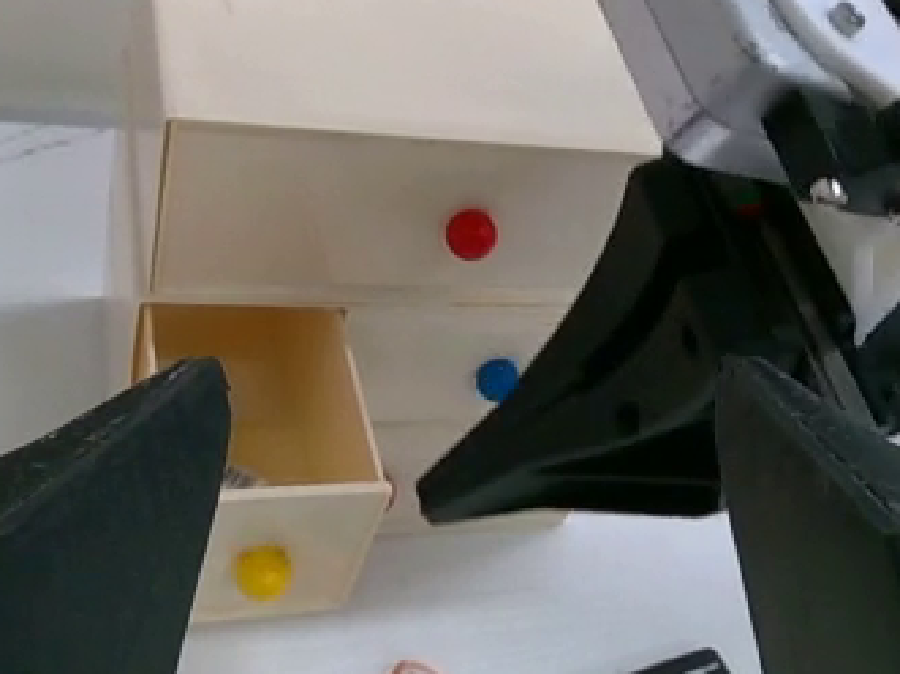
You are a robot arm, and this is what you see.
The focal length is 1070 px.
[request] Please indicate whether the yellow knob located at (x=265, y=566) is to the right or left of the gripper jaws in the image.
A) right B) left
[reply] B
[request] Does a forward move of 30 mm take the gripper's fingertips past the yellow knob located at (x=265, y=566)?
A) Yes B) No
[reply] B
